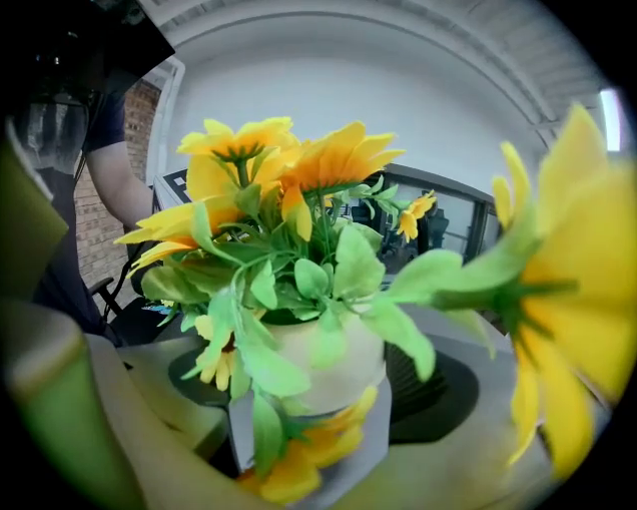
Measured from the camera, the surface at (x=408, y=126) is 90.7 cm away.
The surface at (x=406, y=138) lies at roughly 94.3 cm from the camera.
Measured in 3D, the distance from the surface at (x=416, y=191) to the surface at (x=418, y=151) is 45.6 cm.
